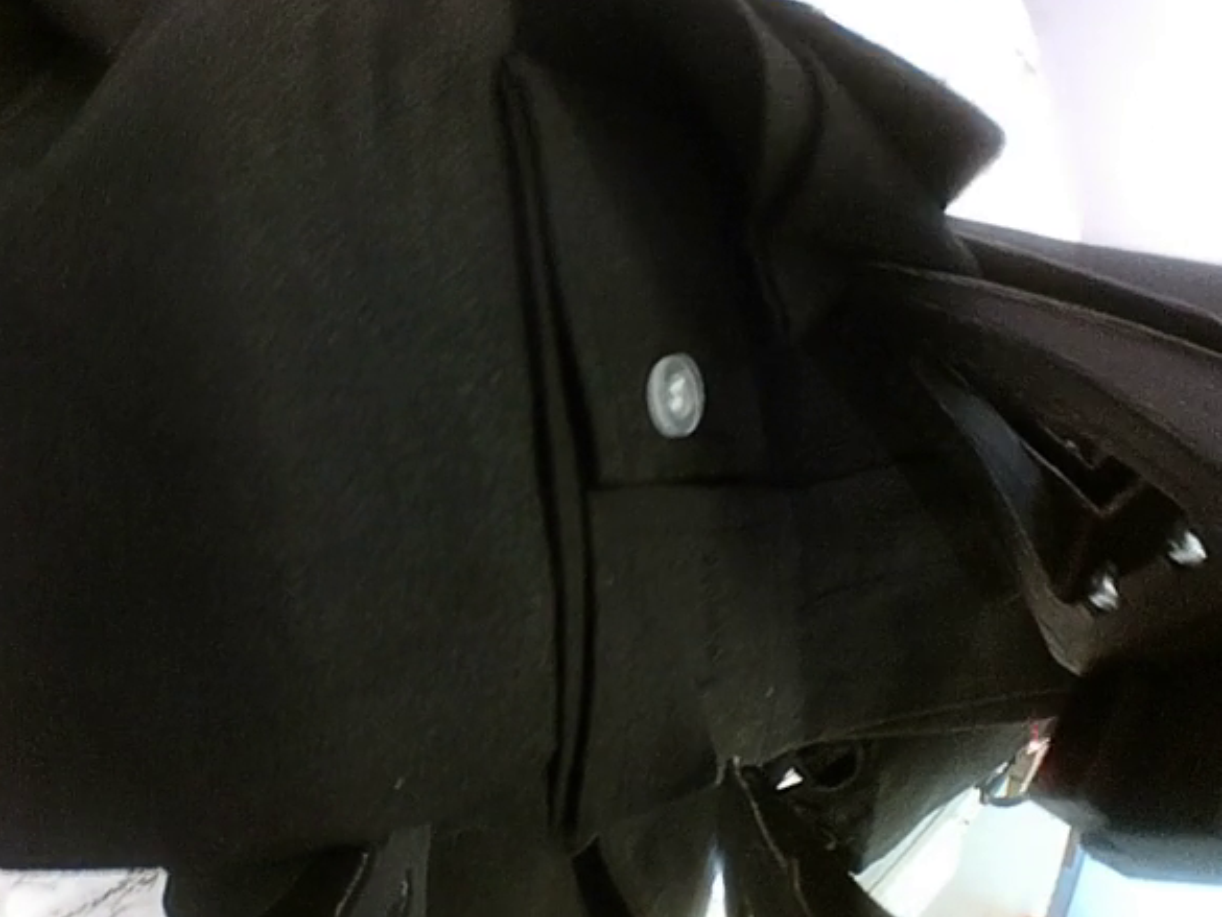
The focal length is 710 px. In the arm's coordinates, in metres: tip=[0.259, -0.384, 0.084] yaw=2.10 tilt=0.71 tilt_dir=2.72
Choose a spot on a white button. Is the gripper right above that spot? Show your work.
White button: pixel (675, 393)
Spot straight below the gripper: (573, 804)
Offset right in the picture: about 0.016 m
Offset up in the picture: about 0.059 m
Picture right, in the arm's axes = (cos(yaw), sin(yaw)) = (cos(2.10), sin(2.10)) = (-0.505, 0.863)
Picture up, in the arm's axes = (-sin(yaw), cos(yaw)) = (-0.863, -0.505)
Move = offset right * picture right + offset up * picture up = 0.016 * (-0.505, 0.863) + 0.059 * (-0.863, -0.505) = (-0.059, -0.016) m
Target = tip + move = (0.259, -0.384) + (-0.059, -0.016) = (0.200, -0.400) m
Distance to move = sqrt((-0.059)^2 + (-0.016)^2) = 0.061 m
Lined up (within 0.02 m)? 0.061 >= 0.02, so no
